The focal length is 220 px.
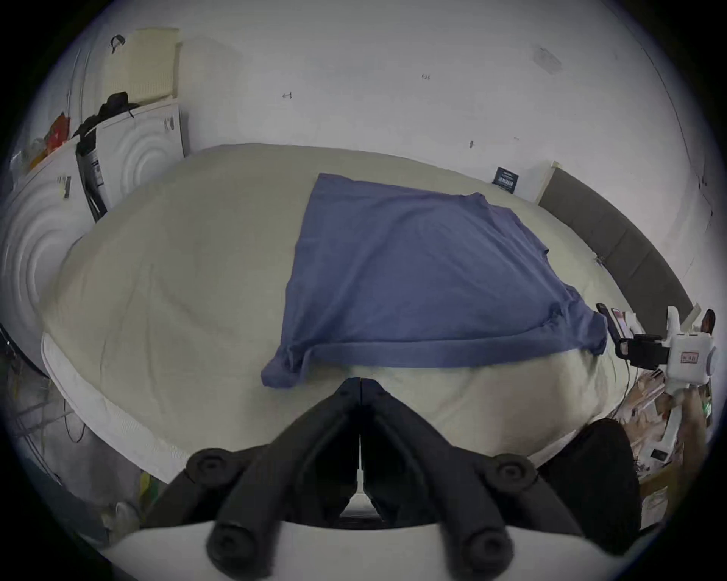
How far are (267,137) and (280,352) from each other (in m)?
1.149

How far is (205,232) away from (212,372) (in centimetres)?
25.5

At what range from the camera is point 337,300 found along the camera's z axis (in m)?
0.249

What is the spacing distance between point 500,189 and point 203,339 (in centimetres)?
140.0

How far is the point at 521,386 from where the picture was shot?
0.215 m

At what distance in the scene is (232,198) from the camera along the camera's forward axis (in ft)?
1.261

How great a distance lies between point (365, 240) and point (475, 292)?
0.193m

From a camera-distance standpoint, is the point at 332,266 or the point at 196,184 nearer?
the point at 332,266

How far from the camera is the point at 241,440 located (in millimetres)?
138

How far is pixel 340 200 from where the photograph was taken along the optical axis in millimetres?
416

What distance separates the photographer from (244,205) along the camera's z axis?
371 millimetres

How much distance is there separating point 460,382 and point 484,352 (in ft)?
0.182

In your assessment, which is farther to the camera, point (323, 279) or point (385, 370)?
point (323, 279)

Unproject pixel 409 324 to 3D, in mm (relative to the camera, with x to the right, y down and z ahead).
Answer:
(55, 39, 250)

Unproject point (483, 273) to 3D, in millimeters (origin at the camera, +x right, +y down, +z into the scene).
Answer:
(209, -32, 339)

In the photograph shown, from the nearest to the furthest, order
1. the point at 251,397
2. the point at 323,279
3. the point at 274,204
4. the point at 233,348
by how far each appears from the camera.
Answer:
the point at 251,397
the point at 233,348
the point at 323,279
the point at 274,204

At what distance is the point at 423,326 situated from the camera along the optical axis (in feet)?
0.824

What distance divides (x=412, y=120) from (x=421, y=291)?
1009 millimetres

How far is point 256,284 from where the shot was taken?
24.6 centimetres

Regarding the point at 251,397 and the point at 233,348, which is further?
the point at 233,348

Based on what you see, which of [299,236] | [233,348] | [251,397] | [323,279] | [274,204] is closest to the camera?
[251,397]

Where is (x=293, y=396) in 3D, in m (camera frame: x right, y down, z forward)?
(-0.065, 0.097, 0.176)

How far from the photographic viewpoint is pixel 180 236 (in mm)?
278
